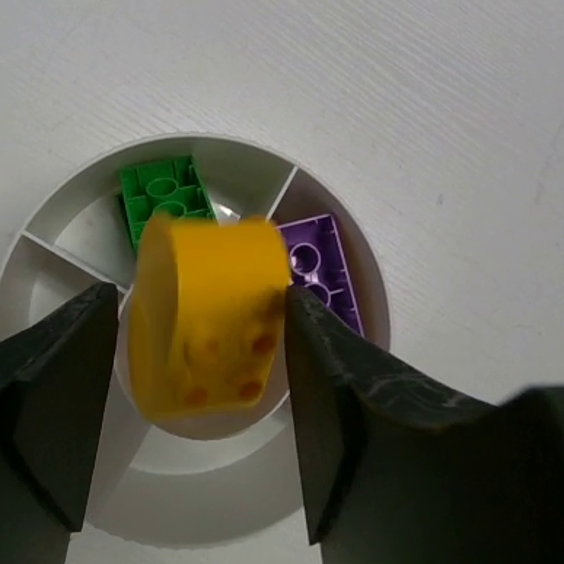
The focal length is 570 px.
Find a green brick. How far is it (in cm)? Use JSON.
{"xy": [161, 196], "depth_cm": 22.5}
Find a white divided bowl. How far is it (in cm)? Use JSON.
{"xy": [28, 258], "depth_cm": 21.2}
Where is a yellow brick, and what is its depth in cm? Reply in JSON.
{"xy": [204, 321], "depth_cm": 13.3}
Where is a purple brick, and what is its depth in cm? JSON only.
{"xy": [321, 261], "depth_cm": 23.2}
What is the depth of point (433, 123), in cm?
33.3
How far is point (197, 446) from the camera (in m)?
0.28
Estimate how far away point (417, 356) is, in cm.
31.8
